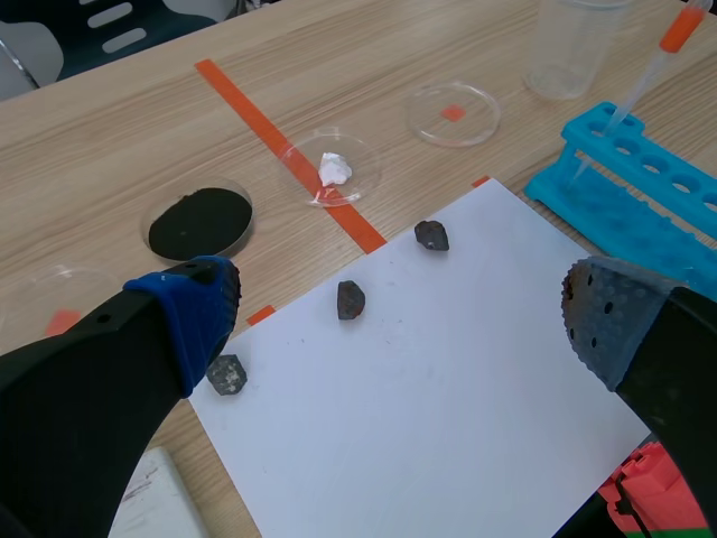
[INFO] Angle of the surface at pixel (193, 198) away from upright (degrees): 85 degrees
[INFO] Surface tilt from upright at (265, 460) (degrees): 89 degrees
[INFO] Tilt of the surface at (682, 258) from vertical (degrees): 83 degrees
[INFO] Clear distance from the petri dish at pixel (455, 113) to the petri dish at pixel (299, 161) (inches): 2.0 in
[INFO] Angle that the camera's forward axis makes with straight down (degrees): 34 degrees
